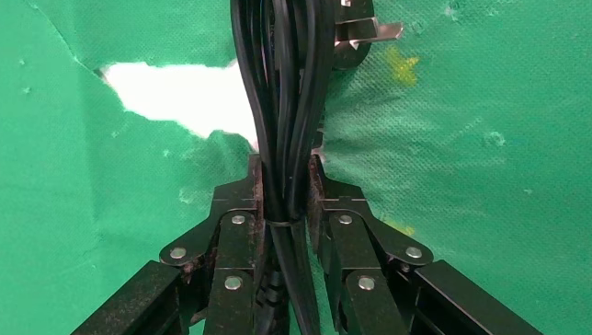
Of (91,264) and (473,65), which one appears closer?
(473,65)

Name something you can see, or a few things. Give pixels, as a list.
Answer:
- pronged plug [346, 8]
- power cord [284, 78]

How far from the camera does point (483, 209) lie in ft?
0.577

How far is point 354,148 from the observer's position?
0.578ft

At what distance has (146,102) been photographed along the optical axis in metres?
0.187

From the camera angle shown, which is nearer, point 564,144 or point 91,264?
point 564,144

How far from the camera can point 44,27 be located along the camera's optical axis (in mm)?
187

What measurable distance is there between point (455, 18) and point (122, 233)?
187 mm

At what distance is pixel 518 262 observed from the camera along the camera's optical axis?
179 mm

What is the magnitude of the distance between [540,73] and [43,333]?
0.297 metres

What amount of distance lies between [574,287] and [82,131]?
238 mm

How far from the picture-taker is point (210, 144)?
0.186m

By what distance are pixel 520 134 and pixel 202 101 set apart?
0.441ft

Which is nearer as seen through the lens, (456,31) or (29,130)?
(456,31)

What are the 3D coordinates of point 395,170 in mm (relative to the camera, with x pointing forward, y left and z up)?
(177, -42, -1)

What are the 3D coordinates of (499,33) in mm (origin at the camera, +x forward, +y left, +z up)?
(160, -78, 51)

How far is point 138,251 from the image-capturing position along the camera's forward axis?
0.208m

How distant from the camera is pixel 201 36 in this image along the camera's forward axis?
0.573ft
